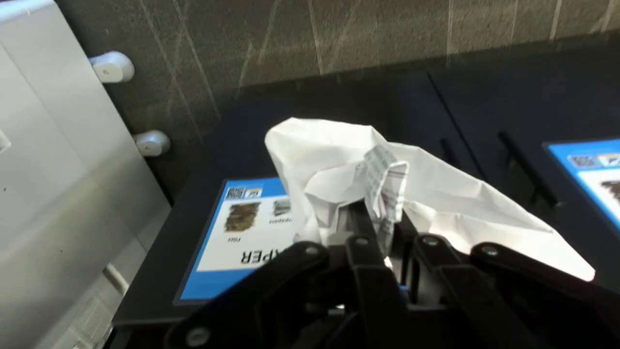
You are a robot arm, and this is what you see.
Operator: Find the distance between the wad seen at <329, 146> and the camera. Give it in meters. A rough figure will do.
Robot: 0.18 meters
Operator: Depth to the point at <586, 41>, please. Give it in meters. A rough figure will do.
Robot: 0.80 meters
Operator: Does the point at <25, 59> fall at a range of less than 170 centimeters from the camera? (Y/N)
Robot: Y
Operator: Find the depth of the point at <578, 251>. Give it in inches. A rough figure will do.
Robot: 14 inches
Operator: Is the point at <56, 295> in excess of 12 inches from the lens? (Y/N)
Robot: Y
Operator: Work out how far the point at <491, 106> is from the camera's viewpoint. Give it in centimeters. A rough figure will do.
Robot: 62 centimeters
